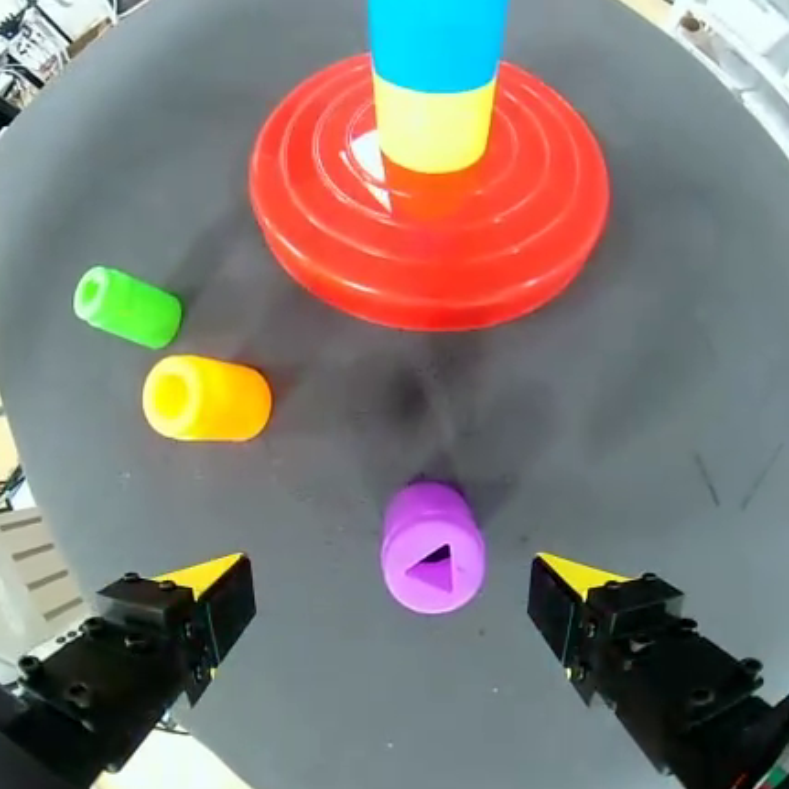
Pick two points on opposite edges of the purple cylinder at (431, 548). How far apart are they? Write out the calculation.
Actual span ≈ 2.9 cm
Endpoints: (381, 548), (486, 548)
Apparent span = 486 − 381 = 105 px
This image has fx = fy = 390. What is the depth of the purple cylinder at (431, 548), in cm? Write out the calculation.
Depth = focal length × actual span ÷ apparent span = 390 × 2.9 ÷ 105 = 10.8 cm
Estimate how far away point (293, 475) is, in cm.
15.9
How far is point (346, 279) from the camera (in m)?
0.136
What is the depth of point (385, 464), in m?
0.158
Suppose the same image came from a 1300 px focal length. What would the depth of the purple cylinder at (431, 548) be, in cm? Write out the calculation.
Depth = focal length × actual span ÷ apparent span = 1300 × 2.9 ÷ 105 = 35.9 cm
